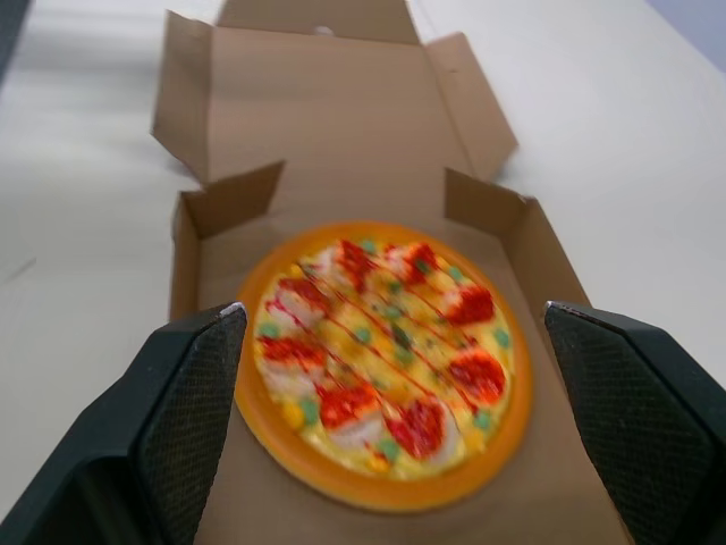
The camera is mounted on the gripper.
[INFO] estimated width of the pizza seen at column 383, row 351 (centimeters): 13.8
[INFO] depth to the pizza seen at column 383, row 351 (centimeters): 23.6
